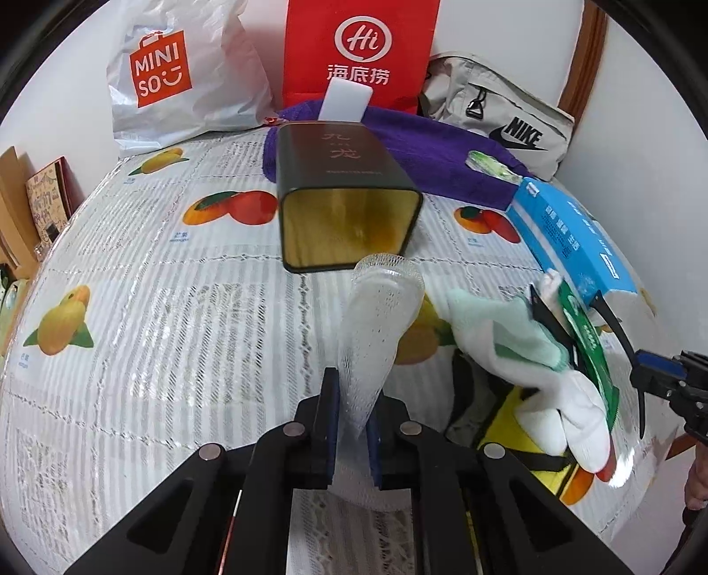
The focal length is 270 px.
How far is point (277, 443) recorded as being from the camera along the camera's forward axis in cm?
7.2

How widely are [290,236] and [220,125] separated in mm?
287

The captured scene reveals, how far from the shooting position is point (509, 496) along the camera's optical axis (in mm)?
47

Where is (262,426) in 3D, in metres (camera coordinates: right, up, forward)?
(-0.040, -0.055, 0.112)

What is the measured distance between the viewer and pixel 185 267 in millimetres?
160

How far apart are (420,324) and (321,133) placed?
0.150 metres

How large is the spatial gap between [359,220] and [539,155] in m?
0.500

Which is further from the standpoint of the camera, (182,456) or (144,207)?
(144,207)

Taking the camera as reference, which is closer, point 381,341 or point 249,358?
point 381,341

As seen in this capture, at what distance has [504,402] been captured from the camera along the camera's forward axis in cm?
13.0

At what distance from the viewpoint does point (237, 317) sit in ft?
0.476

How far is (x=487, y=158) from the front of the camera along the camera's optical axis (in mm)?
297

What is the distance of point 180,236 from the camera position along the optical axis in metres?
0.178

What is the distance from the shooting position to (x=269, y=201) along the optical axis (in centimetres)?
21.2

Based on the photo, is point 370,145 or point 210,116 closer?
point 370,145

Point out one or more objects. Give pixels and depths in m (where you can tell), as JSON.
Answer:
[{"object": "dark tin box", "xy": [344, 208], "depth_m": 0.138}, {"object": "purple towel", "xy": [425, 149], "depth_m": 0.332}, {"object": "white mesh net sleeve", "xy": [377, 322]}]

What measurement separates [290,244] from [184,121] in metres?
0.297

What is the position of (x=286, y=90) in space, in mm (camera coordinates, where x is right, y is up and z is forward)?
(-98, 336, 313)
